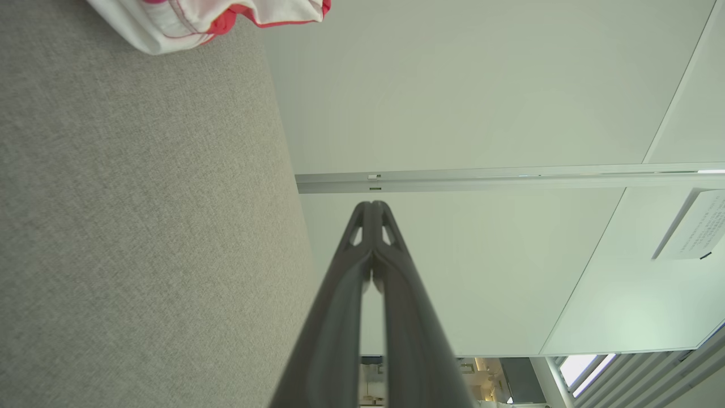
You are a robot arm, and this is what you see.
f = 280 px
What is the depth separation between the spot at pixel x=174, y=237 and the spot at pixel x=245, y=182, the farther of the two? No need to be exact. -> 0.09 meters
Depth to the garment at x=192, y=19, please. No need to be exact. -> 0.13 meters
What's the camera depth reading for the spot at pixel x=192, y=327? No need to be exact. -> 0.20 meters
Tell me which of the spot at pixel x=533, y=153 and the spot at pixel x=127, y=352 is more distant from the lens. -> the spot at pixel x=533, y=153
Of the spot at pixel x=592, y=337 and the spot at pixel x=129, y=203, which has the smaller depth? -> the spot at pixel x=129, y=203
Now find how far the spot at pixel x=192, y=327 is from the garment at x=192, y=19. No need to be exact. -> 0.20 meters
